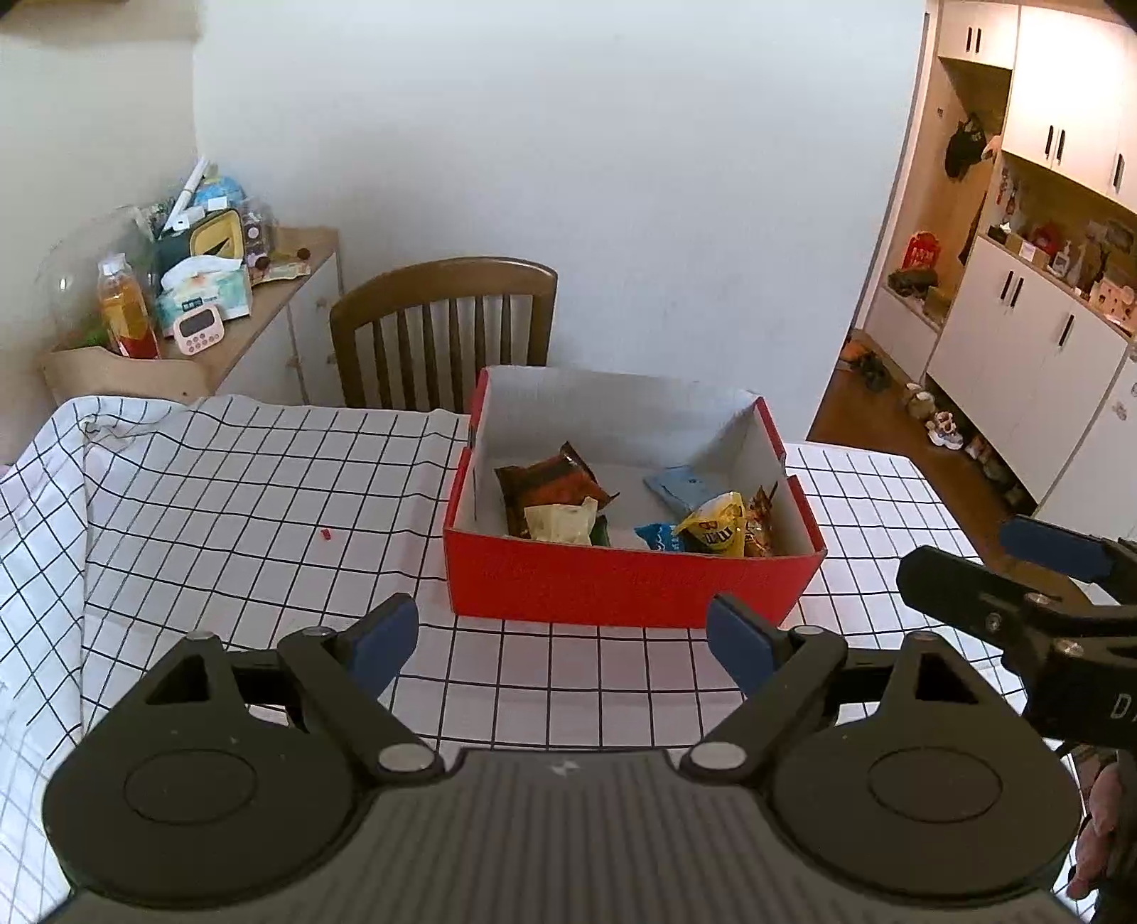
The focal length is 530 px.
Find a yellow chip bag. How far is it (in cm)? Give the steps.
Pixel: (716, 524)
Opposite edges: (678, 524), (744, 524)
Apparent size = 744 - 678 = 66 px
Physical size ≈ 5.2 cm
Depth = focal length * physical size / apparent size = 530 * 5.2 / 66 = 41.8 cm
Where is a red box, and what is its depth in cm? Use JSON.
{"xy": [629, 425], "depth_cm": 53.7}
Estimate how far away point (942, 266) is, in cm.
229.5
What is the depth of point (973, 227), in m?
1.762
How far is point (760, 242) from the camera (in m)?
1.087
